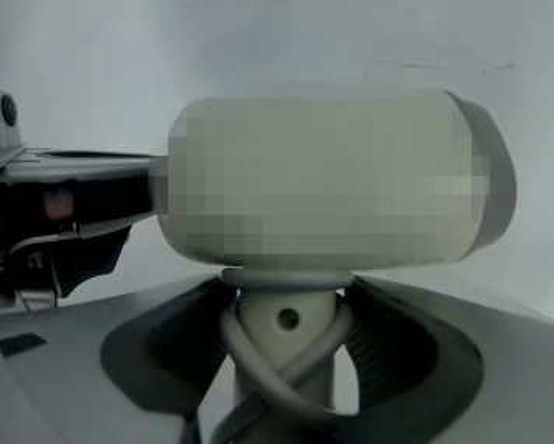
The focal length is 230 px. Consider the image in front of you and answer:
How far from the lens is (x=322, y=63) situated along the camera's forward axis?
8.10 inches

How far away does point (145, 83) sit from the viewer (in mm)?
320

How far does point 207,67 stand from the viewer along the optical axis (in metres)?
0.261

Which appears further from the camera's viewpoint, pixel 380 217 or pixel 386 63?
pixel 386 63

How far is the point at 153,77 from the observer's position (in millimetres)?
306

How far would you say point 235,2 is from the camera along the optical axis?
194 millimetres

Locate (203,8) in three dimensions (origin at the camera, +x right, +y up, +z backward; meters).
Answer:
(-0.101, 0.256, -0.211)

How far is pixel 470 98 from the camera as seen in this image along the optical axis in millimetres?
166

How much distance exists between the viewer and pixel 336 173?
59 millimetres

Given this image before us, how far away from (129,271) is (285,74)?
0.567 m

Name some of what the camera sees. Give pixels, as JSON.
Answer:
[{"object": "grey cord", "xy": [288, 399]}]

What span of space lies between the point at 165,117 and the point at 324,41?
28.2 centimetres

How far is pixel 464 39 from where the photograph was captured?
0.135 meters

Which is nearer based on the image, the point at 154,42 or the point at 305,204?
the point at 305,204

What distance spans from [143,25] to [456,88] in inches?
17.08

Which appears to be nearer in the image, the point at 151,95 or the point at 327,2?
the point at 327,2

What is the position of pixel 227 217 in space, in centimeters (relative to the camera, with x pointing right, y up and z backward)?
(-1.3, 0.1, -6.4)

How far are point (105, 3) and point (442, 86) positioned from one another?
1.785 feet
